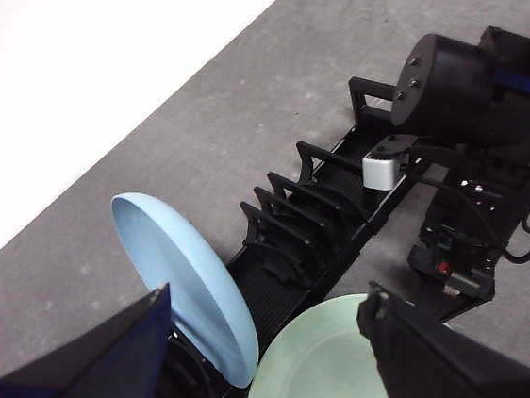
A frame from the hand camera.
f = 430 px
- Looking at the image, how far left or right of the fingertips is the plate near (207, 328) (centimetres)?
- 6.3 centimetres to the left
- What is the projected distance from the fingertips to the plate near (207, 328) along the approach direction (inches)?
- about 10.2 inches
